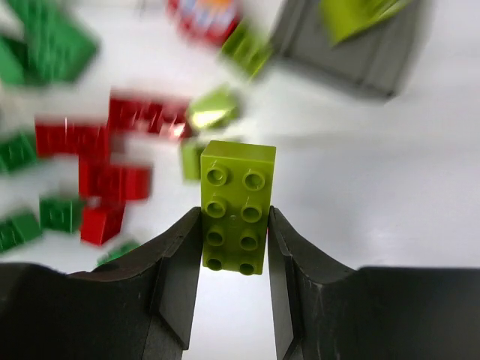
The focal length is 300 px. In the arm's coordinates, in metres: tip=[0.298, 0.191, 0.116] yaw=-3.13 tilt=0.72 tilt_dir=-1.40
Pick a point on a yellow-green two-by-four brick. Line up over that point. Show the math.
Yellow-green two-by-four brick: at (237, 187)
Spot straight below the gripper: (235, 215)
Error right in the image: about 0.004 m
Error up in the image: about 0.018 m
Image right, in the arm's axes = (cos(yaw), sin(yaw)) = (cos(-3.13), sin(-3.13)) = (-1.000, -0.012)
Image up, in the arm's axes = (-sin(yaw), cos(yaw)) = (0.012, -1.000)
Move = error right * image right + error up * image up = 0.004 * (-1.000, -0.012) + 0.018 * (0.012, -1.000) = (-0.004, -0.018) m
Goal = tip + move = (0.298, 0.191) + (-0.004, -0.018) = (0.294, 0.173) m
Distance to move = sqrt((-0.004)^2 + (-0.018)^2) = 0.018 m
Already lined up (within 0.02 m)? 0.018 < 0.02, so yes
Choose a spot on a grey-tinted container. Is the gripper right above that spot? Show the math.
Grey-tinted container: at (352, 45)
Spot straight below the gripper: (235, 215)
Error right in the image: about 0.072 m
Error up in the image: about 0.106 m
Image right, in the arm's axes = (cos(yaw), sin(yaw)) = (cos(-3.13), sin(-3.13)) = (-1.000, -0.012)
Image up, in the arm's axes = (-sin(yaw), cos(yaw)) = (0.012, -1.000)
Move = error right * image right + error up * image up = 0.072 * (-1.000, -0.012) + 0.106 * (0.012, -1.000) = (-0.071, -0.107) m
Goal = tip + move = (0.298, 0.191) + (-0.071, -0.107) = (0.227, 0.084) m
Distance to move = sqrt((-0.071)^2 + (-0.107)^2) = 0.128 m
Lined up (within 0.02 m)? 0.128 >= 0.02, so no
